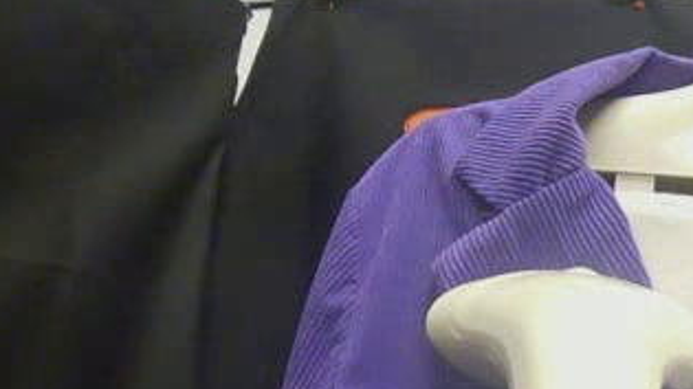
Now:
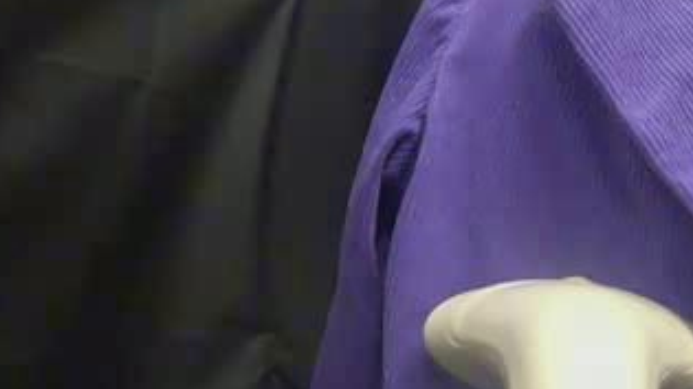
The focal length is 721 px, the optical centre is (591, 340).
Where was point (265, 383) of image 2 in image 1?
out of view
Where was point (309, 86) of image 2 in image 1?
[241, 252]
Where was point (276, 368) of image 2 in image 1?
out of view
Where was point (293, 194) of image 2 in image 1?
[232, 367]
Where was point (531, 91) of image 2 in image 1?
out of view
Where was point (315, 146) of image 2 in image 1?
[251, 316]
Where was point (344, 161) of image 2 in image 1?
[281, 332]
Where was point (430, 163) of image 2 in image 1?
out of view
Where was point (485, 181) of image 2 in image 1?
out of view
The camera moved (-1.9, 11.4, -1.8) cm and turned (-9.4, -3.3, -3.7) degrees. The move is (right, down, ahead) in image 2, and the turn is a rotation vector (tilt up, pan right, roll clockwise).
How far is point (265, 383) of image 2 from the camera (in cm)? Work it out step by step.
Match in image 1: out of view, so can't triangulate
Depth ≈ 105.1 cm
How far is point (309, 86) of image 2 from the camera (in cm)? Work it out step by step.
Match in image 1: (241, 252)
Lens distortion: too large to triangulate
Depth ≈ 108.3 cm
